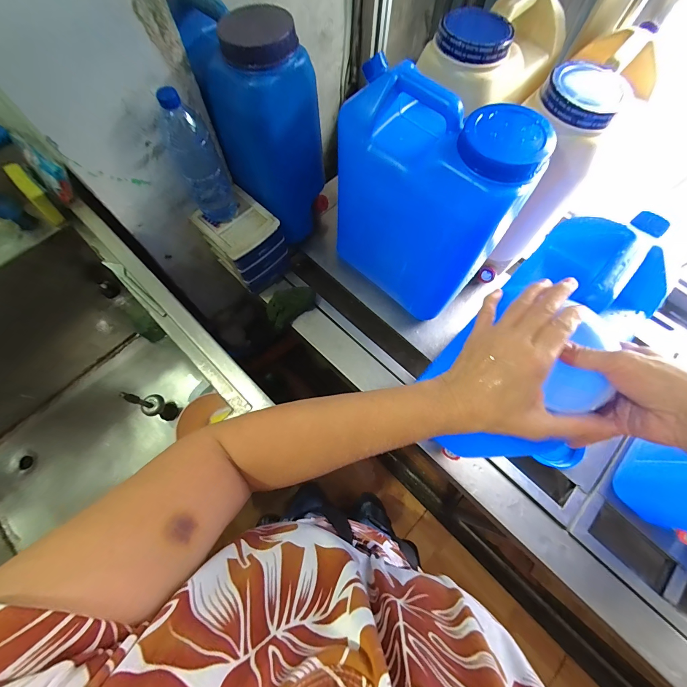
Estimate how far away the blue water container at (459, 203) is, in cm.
61.8
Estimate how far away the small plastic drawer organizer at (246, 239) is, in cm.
78.2
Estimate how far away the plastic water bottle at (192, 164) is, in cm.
60.6
